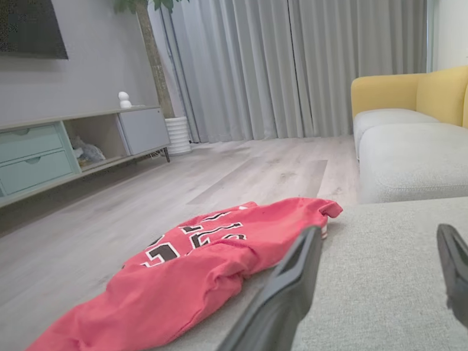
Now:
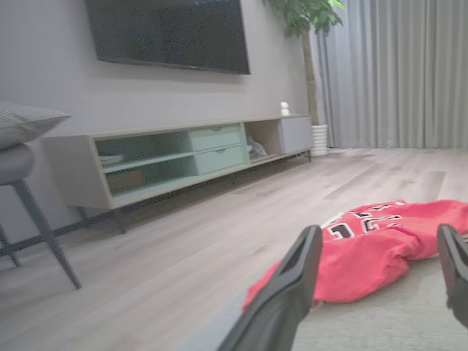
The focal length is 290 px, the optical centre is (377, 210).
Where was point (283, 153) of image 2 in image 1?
[129, 155]
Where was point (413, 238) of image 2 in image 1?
[244, 251]
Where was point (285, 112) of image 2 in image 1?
[126, 104]
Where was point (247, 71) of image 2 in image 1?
[63, 55]
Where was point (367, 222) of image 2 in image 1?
[196, 237]
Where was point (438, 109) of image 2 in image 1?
[313, 96]
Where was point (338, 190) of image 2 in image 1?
[207, 191]
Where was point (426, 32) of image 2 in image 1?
[290, 14]
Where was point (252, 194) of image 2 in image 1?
[91, 210]
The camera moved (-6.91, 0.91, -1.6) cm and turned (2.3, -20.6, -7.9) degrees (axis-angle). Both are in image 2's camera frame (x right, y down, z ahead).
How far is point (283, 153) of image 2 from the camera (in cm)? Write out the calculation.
Same point in image 1: (129, 155)
Lens distortion: too large to triangulate
Depth ≈ 271.9 cm
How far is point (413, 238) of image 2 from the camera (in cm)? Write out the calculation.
Same point in image 1: (244, 251)
Lens distortion: small
Corrected for the turn = (244, 251) rotated by (-2.3, 20.6, 7.9) degrees = (351, 248)
Parallax in x = 351 - 413 = -62 px
Pixels from centre = 351 - 377 = -26 px
Depth = (focal length * move right - pixels from centre * move ahead) / parallax = (290 * (-6.91) - (-26) * (-1.6)) / (-62) = (-2003.9 - 41.6) / (-62) = -2045.5 / (-62) = 33.0 cm
